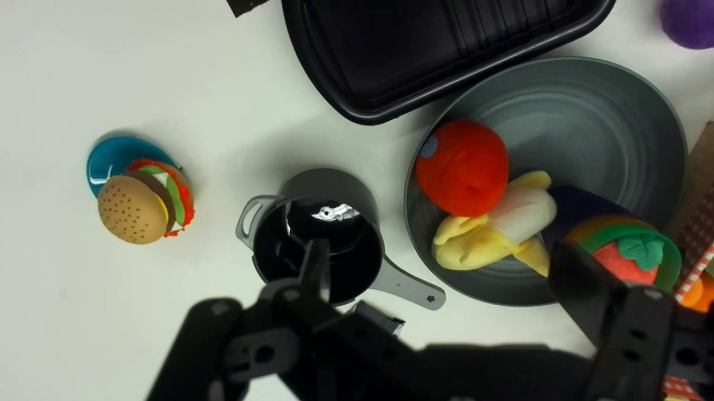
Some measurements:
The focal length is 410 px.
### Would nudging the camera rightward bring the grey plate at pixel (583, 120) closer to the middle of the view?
yes

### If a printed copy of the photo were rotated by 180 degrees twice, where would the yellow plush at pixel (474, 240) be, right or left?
right

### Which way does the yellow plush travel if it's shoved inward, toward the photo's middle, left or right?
left

